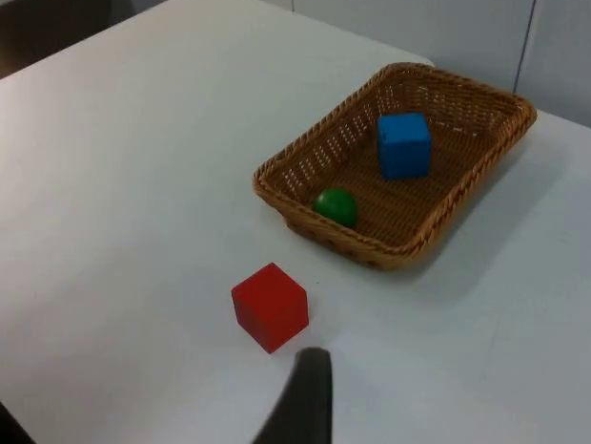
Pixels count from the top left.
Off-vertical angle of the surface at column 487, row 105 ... 13°
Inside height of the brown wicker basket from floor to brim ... 5.3 centimeters
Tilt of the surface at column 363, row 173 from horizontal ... 1°
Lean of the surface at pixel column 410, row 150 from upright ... 3°
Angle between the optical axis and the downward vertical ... 46°
